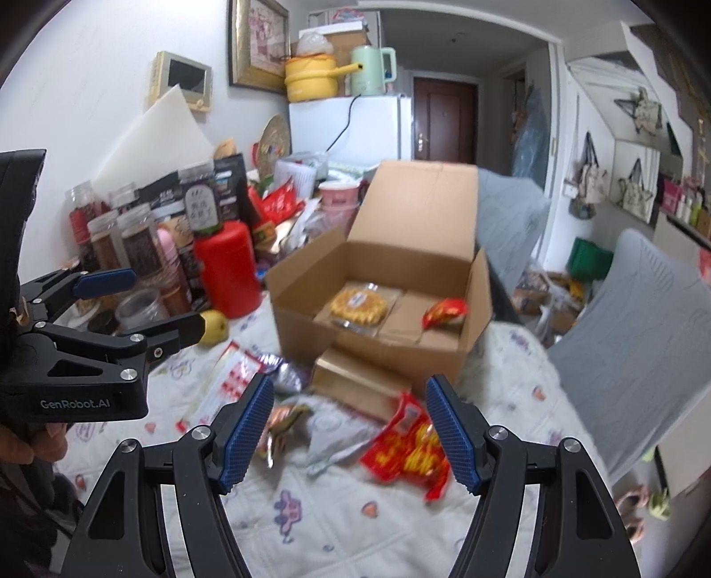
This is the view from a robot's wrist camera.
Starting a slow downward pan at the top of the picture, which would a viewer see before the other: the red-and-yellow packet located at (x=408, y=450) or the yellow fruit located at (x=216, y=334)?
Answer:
The yellow fruit
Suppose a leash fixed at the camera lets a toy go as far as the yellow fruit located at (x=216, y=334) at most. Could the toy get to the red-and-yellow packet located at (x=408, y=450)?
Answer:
Yes
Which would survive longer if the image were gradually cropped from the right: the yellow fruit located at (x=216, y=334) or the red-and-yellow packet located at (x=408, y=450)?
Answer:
The yellow fruit
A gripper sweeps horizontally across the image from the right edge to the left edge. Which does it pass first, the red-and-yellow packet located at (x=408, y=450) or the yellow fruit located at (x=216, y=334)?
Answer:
The red-and-yellow packet
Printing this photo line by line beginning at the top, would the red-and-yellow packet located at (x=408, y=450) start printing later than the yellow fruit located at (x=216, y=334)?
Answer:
Yes
